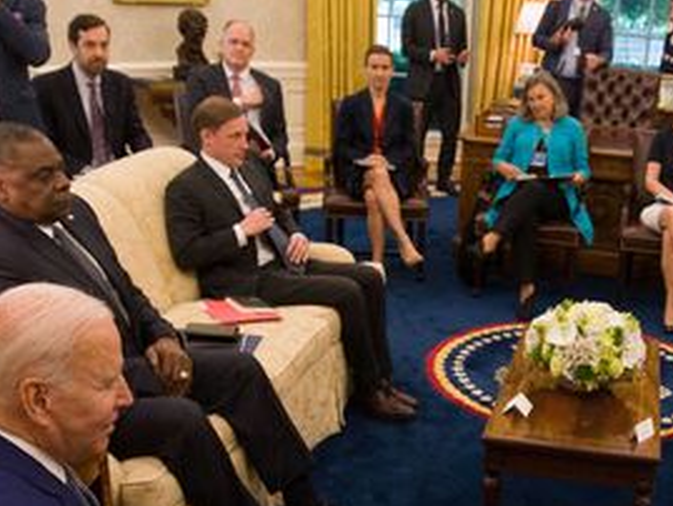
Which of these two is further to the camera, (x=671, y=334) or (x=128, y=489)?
(x=671, y=334)

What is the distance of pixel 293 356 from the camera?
3.39 metres

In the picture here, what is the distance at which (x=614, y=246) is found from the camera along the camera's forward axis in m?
5.60

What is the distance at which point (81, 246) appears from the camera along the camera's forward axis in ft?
10.2

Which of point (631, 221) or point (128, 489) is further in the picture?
point (631, 221)

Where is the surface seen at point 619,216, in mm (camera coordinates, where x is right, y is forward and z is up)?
(1699, 5594, 221)

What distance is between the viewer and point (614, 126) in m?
6.79

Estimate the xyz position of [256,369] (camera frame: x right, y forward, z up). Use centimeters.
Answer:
(-22, 302, -36)

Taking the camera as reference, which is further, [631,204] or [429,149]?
[429,149]

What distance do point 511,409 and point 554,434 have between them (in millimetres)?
195

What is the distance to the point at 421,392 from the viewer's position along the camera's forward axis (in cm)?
418

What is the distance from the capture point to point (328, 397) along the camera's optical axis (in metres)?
3.73

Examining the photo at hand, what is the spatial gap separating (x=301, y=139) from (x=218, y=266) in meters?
4.24

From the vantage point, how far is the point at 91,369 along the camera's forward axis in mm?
1486

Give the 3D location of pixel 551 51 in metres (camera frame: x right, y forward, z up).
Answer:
(1.65, 7.26, 1.51)

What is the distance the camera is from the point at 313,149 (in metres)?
8.05

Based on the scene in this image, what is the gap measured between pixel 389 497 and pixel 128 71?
14.9 ft

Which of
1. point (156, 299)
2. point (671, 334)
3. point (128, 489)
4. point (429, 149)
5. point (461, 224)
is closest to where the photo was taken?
point (128, 489)

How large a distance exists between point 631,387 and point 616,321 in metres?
0.24

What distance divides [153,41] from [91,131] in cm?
213

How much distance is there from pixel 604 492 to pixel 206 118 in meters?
2.08

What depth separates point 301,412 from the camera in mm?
3518

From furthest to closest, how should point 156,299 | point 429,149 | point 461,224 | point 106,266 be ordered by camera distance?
point 429,149 → point 461,224 → point 156,299 → point 106,266
